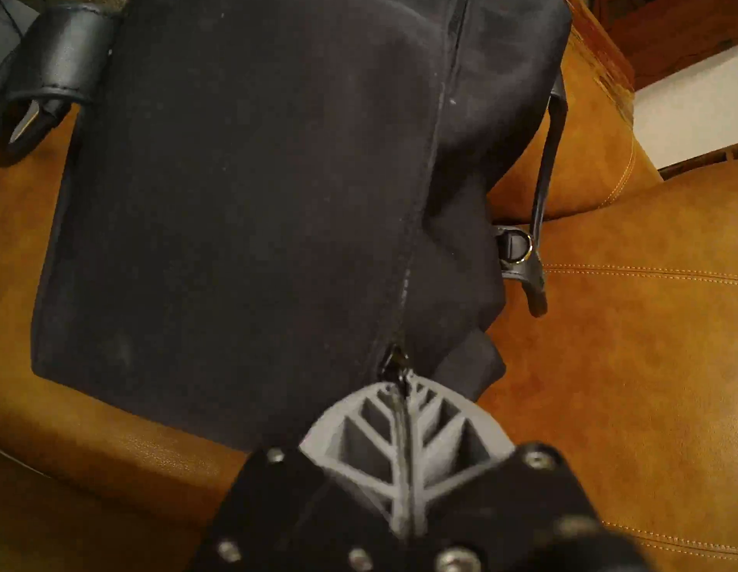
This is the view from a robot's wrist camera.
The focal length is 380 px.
Seen from the camera, the surface at (624, 418) lies at a depth of 34 centimeters.
Along the camera's viewing axis, the surface at (727, 130) is 136 centimeters out.
Of the pair the surface at (713, 352) and the surface at (500, 347), the one farther out is the surface at (500, 347).
The camera's distance to the surface at (164, 428) comes out to 31 centimeters.
The estimated depth of the surface at (634, 340) from the camera is 37 centimeters.
